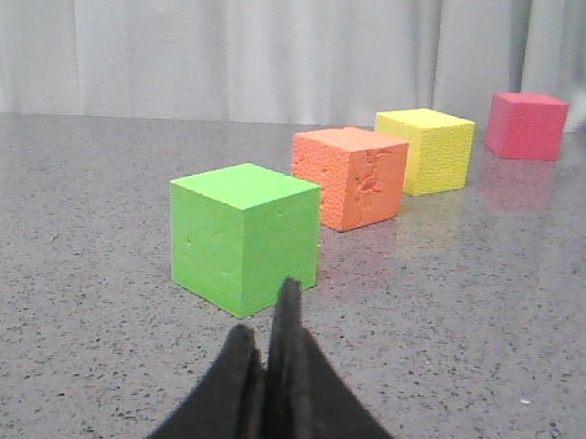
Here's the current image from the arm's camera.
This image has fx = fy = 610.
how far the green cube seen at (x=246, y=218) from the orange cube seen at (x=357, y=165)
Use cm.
The segment joining the green cube seen at (x=246, y=218) and the orange cube seen at (x=357, y=165) has a length of 14.8 centimetres.
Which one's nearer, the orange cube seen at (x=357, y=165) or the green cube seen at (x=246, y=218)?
Comparing how far the orange cube seen at (x=357, y=165) and the green cube seen at (x=246, y=218) are from the camera, the nearer is the green cube.
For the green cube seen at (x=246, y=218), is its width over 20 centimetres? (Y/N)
N
